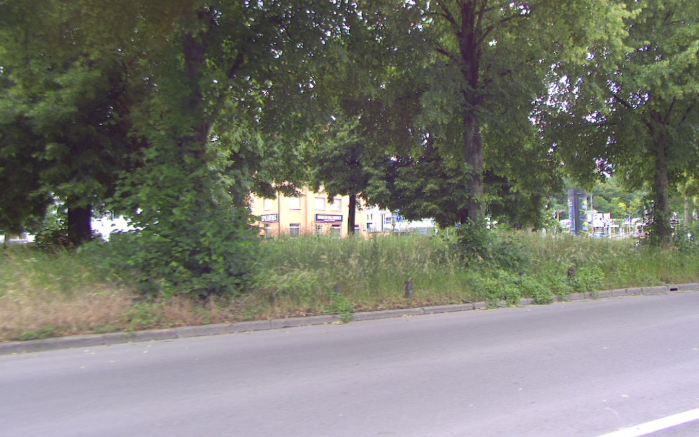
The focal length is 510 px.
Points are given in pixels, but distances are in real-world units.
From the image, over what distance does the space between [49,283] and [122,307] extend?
133 centimetres

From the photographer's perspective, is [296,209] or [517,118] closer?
[517,118]

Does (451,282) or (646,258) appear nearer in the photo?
(451,282)

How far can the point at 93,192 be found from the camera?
12974mm

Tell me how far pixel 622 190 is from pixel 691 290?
42.2 ft

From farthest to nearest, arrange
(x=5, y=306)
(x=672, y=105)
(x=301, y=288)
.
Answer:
(x=672, y=105) > (x=301, y=288) > (x=5, y=306)

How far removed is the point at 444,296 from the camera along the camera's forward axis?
9883 mm

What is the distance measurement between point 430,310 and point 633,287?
6.45 m

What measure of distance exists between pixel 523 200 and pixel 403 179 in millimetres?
8614

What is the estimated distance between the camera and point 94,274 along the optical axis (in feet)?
28.1

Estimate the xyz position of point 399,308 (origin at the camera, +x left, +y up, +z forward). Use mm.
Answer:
(-901, -1543, 9077)

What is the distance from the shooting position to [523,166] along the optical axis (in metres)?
18.5

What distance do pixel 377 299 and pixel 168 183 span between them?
4.21m

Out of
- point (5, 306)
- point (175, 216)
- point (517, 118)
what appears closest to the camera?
point (5, 306)

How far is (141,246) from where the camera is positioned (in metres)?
8.94

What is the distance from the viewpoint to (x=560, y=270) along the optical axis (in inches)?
495

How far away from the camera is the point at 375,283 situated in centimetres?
1018

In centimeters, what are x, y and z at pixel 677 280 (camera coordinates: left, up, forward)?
(-876, -160, 1374)

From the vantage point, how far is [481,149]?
617 inches

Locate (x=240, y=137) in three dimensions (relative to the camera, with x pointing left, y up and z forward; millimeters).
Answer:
(5362, 3787, 24796)

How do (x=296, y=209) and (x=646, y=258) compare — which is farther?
(x=296, y=209)

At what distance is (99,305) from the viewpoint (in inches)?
271

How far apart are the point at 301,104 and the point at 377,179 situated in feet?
61.4
